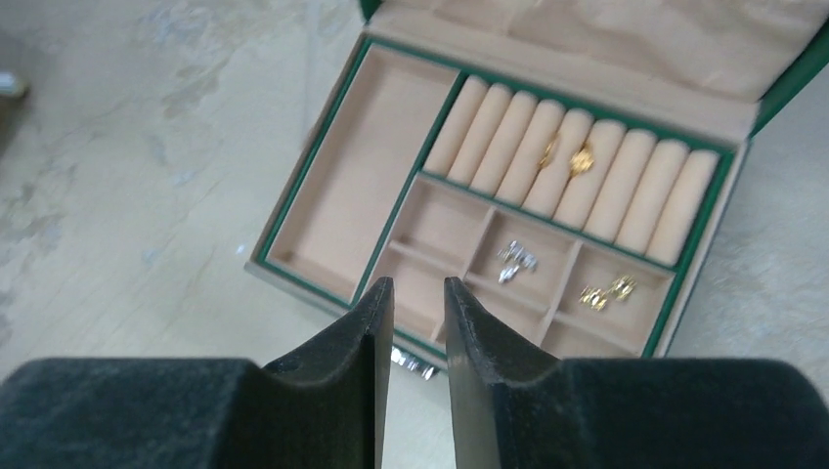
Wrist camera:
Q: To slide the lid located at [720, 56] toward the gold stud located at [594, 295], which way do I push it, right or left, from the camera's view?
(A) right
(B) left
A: B
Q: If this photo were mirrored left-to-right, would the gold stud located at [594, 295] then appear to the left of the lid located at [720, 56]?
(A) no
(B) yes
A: A
